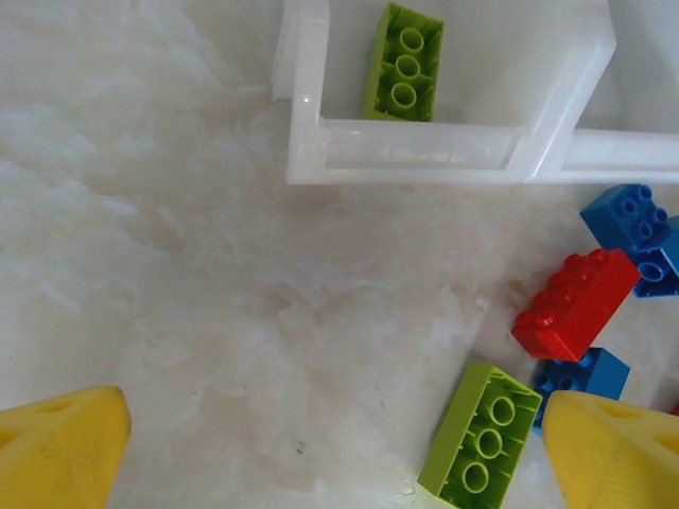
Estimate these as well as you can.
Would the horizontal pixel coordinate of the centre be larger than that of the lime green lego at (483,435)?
no
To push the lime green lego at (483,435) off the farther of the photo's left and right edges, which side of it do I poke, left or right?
right
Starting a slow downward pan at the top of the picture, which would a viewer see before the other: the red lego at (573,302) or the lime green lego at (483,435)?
the red lego
